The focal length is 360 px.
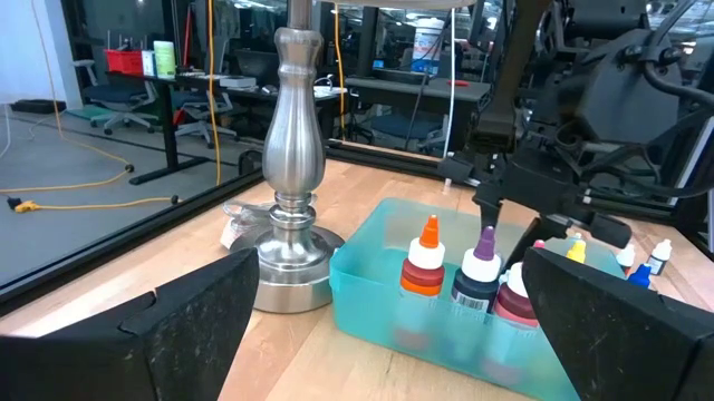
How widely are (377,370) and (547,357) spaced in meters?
0.127

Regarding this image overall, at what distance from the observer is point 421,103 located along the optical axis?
4.375ft

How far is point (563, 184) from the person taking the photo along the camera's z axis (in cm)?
28.4

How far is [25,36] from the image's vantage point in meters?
3.228

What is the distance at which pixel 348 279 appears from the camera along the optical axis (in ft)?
0.970

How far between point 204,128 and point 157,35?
105.9cm

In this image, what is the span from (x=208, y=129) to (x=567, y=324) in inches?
146.96

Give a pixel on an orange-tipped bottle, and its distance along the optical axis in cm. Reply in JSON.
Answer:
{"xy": [424, 262], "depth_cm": 29.6}

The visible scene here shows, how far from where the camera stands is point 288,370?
281mm

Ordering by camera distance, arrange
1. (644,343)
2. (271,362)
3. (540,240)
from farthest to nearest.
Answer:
(540,240) → (271,362) → (644,343)

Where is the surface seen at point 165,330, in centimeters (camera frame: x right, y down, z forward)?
(-3.6, 2.3, 6.6)

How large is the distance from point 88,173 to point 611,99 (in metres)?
3.106

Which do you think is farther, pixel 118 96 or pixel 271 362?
pixel 118 96

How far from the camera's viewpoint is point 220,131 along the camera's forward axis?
3.659m

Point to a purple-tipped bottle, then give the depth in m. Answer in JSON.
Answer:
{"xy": [482, 267], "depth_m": 0.281}

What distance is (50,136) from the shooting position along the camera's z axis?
3.153 metres

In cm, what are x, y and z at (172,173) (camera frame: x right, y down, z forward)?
(-141.3, -23.4, 270.4)

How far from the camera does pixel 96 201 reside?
2.166 m

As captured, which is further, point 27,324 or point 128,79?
point 128,79
